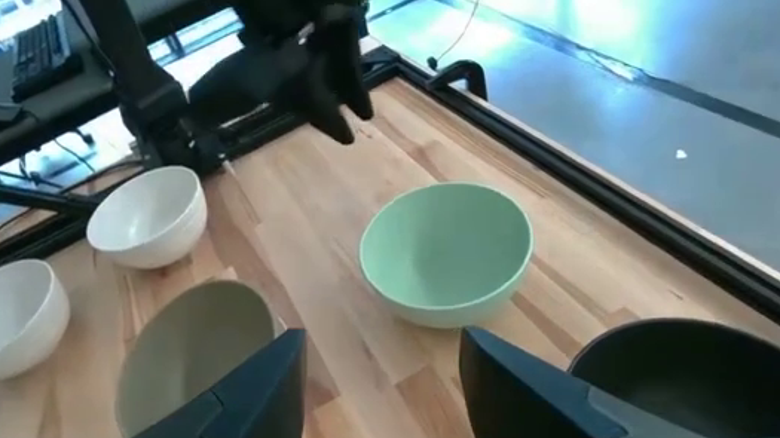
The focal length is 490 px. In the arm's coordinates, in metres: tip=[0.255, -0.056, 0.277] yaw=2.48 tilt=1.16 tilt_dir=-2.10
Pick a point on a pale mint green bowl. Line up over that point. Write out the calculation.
Pale mint green bowl: pixel (447, 236)
Where the gripper would land: below the image
Offset right in the image ≈ 0.024 m
Offset up in the image ≈ 0.304 m
Image right, in the arm's axes = (cos(yaw), sin(yaw)) = (cos(2.48), sin(2.48)) = (-0.789, 0.614)
Image up, in the arm's axes = (-sin(yaw), cos(yaw)) = (-0.614, -0.789)
Move = offset right × image right + offset up × image up = 0.024 × (-0.789, 0.614) + 0.304 × (-0.614, -0.789) = (-0.206, -0.225) m
Goal = tip + move = (0.255, -0.056) + (-0.206, -0.225) = (0.049, -0.281) m
Length of the move = √((-0.206)² + (-0.225)²) = 0.305 m
Already lined up (within 0.02 m)? 0.305 ≥ 0.02, so no
